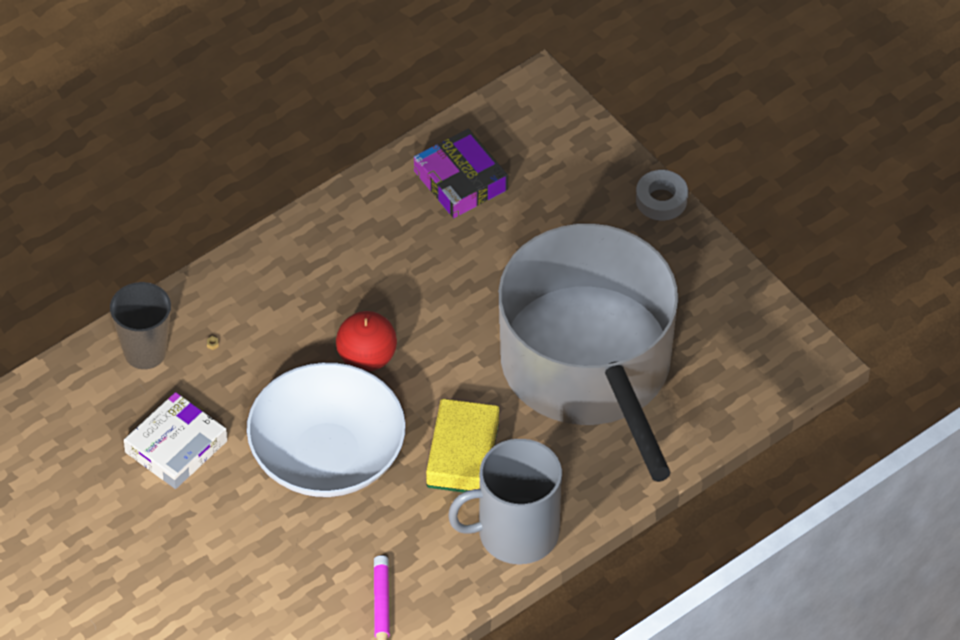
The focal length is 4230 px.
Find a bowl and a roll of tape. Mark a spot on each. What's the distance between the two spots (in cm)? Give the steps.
Bowl: pixel (326, 429), depth ≈ 475.2 cm
Roll of tape: pixel (663, 183), depth ≈ 495.0 cm
Difference across the image ≈ 47.9 cm
Depth difference = 495.0 − 475.2 = 19.8 cm
Total distance = √(difference across the image² + depth difference²) = √(47.9² + 19.8²) = 51.8 cm
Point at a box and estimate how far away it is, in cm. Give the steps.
Location: (175, 440)
Edge pixels: (146, 467), (204, 413)
Apparent size = √((204 − 146)² + (467 − 413)²) = 79 px
Physical size ≈ 9.1 cm
Depth = focal length × physical size / apparent size = 4230 × 9.1 / 79 = 487.3 cm
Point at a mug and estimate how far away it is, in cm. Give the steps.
Location: (516, 502)
Edge pixels: (486, 549), (552, 453)
Apparent size = √((552 − 486)² + (549 − 453)²) = 116 px
Physical size ≈ 13.4 cm
Depth = focal length × physical size / apparent size = 4230 × 13.4 / 116 = 488.6 cm
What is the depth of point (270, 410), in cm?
474.2
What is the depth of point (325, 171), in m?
5.75
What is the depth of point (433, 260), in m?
4.90
